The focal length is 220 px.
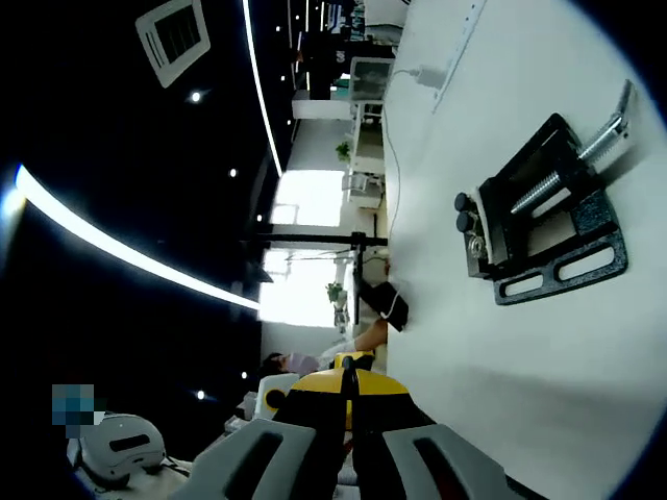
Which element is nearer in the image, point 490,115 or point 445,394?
point 490,115

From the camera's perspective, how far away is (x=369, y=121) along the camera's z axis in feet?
11.642

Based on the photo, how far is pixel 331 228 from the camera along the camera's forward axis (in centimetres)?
462.3

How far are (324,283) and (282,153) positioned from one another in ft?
9.934

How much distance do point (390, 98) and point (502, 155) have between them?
0.825m

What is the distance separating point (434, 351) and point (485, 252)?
233mm

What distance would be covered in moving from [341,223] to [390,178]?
12.975 ft

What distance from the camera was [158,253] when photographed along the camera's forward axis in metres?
1.839

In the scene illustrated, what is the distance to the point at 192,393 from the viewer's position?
2.256m

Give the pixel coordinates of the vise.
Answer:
[547,223]

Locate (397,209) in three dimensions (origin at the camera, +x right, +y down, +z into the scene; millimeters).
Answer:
(162, -167, 656)

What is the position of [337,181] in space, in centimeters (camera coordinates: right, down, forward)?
(-18.3, -185.1, 474.1)

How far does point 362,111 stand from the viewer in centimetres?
287.9

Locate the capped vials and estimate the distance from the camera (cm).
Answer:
(463, 222), 17.3 cm

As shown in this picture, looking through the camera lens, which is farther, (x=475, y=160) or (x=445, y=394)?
(x=445, y=394)

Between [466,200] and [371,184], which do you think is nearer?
[466,200]

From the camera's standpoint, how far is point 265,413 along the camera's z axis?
0.183 meters

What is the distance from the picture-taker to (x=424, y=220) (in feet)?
1.419

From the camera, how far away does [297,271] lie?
14.400ft
